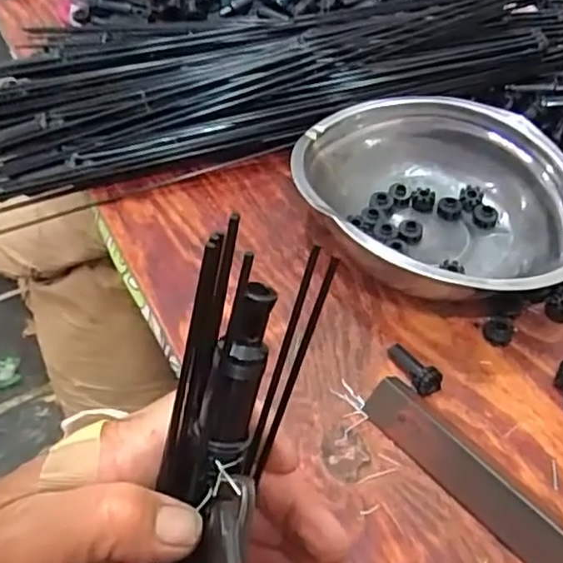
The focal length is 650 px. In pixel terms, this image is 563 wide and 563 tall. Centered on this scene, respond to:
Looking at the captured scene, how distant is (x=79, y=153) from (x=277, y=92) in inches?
6.81

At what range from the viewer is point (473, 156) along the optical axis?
0.511m

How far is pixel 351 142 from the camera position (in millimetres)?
526

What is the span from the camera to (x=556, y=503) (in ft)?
1.192

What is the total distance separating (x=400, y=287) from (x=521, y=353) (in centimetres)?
9.2

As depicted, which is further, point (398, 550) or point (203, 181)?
point (203, 181)

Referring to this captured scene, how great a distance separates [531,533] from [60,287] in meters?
0.867

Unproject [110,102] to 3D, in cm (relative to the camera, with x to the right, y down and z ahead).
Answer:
(-14.2, -15.0, 54.7)

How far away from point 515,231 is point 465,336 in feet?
0.370

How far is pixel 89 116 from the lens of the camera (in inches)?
21.32

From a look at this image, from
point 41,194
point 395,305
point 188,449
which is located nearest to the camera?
point 188,449

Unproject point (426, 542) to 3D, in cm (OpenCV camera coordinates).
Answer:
(7.8, 13.9, 35.3)

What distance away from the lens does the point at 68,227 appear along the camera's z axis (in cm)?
94.4

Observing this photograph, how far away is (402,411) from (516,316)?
0.397 ft

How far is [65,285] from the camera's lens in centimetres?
105.2

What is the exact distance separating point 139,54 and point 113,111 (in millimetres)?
80

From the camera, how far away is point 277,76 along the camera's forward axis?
1.837 feet

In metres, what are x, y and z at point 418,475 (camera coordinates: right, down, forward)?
(0.079, 0.111, 0.375)

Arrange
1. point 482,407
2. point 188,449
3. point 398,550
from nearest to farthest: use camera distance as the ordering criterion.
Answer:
point 188,449, point 398,550, point 482,407

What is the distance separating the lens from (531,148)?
48.0cm

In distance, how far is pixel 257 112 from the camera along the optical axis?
0.558 metres

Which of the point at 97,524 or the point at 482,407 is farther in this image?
the point at 482,407

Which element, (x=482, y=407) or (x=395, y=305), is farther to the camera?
(x=395, y=305)
